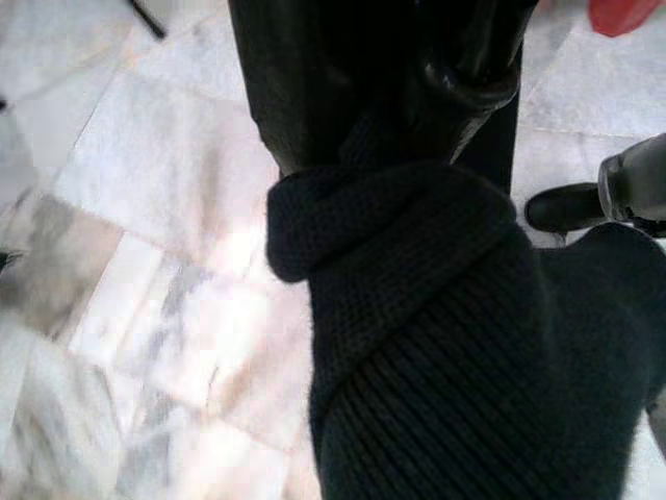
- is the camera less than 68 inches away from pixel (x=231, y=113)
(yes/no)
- yes
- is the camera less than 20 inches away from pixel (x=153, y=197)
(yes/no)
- no
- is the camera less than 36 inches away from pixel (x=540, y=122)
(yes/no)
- yes
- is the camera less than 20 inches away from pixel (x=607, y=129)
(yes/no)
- no
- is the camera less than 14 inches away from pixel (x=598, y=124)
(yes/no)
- no
